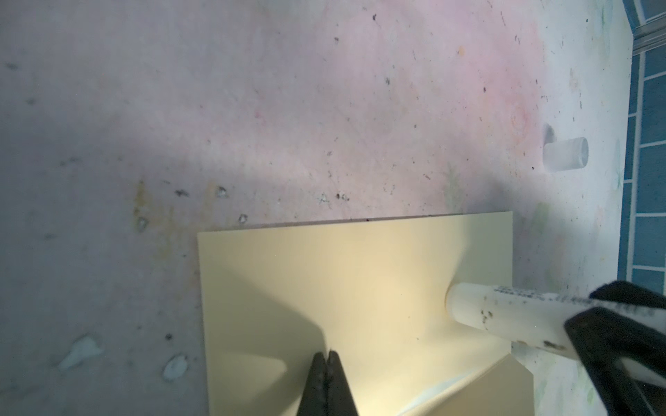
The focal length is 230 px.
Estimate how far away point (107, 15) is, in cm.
6.3
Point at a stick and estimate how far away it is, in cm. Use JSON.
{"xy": [497, 313], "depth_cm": 11.9}
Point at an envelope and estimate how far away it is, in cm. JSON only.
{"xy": [360, 288], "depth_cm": 10.8}
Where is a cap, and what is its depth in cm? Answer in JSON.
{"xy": [565, 153], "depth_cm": 20.7}
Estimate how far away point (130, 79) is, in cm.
6.6
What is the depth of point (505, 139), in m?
0.179
